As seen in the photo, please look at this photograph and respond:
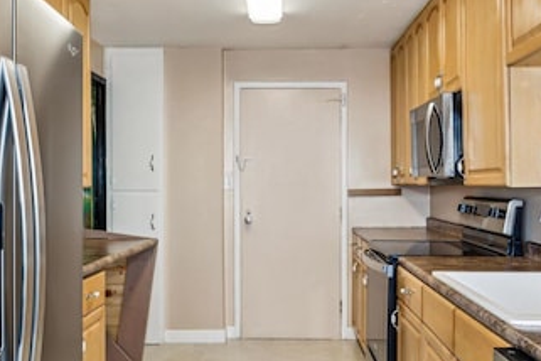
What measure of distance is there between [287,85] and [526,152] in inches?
108

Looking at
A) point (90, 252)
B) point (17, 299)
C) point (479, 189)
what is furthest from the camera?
point (479, 189)

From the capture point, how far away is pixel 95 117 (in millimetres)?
4680

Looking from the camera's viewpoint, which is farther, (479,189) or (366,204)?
(366,204)

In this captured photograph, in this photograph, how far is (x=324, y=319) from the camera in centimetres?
482

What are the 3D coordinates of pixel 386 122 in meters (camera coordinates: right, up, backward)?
(0.90, 0.45, -4.84)

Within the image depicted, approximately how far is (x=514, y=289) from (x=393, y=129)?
2.66 meters

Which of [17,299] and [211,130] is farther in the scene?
[211,130]

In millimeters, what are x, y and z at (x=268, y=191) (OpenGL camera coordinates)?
(-11, -86, -4861)

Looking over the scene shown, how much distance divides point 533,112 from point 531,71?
0.15 metres

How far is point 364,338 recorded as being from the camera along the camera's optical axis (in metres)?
3.81

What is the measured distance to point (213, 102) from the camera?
189 inches

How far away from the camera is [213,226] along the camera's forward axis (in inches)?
189

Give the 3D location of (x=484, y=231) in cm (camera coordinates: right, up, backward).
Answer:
(110, -27, -320)

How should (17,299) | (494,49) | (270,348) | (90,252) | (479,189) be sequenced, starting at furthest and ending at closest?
(270,348) > (479,189) > (90,252) > (494,49) > (17,299)

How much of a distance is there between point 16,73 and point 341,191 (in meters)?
3.62

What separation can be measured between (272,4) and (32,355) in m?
2.26

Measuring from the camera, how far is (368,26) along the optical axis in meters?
4.08

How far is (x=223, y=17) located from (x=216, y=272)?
1.92m

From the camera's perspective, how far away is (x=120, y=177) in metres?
4.80

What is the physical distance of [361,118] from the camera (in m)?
4.83

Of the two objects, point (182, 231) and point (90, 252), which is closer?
point (90, 252)

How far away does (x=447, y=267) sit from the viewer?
2.35 meters
